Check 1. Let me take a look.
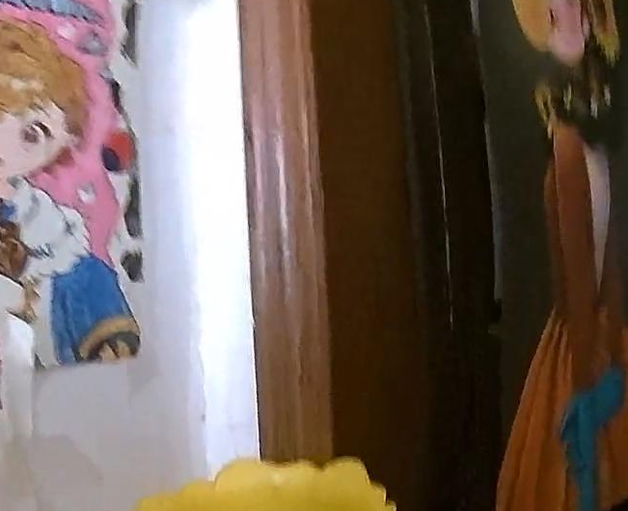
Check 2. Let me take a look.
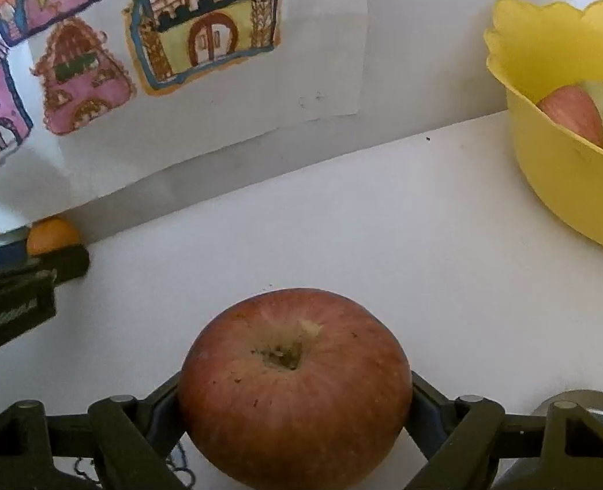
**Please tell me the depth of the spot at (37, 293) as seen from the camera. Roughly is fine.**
roughly 0.15 metres

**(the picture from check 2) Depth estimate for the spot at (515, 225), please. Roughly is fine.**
roughly 0.24 metres

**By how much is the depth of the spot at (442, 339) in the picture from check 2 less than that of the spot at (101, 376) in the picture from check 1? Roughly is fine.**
0.41 metres

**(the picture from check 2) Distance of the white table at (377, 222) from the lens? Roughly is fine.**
roughly 0.25 metres

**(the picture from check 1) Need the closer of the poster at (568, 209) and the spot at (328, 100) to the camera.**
the spot at (328, 100)

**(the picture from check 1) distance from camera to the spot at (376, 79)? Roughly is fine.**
roughly 0.80 metres

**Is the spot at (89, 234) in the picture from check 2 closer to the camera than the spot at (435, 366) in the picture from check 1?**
yes

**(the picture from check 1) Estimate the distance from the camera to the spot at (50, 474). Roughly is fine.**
roughly 0.54 metres

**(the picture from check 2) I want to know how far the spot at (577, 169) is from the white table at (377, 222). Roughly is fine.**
roughly 0.12 metres

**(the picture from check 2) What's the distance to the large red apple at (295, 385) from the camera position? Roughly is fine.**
roughly 0.09 metres

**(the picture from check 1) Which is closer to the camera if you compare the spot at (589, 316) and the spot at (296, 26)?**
the spot at (296, 26)

